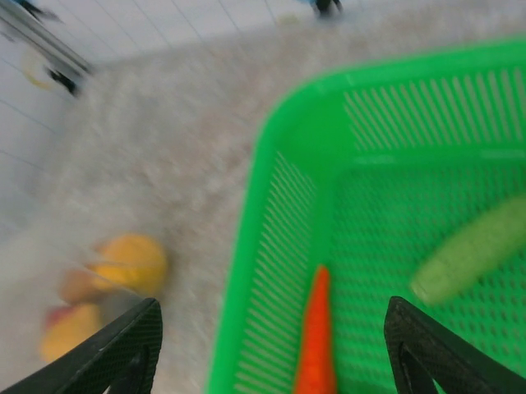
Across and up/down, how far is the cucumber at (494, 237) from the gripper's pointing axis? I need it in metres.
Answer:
0.160 metres to the right, 0.053 metres down
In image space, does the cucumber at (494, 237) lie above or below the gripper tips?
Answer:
above
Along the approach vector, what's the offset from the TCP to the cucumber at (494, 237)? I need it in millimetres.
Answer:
about 124 millimetres
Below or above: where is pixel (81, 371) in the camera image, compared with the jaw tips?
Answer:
below
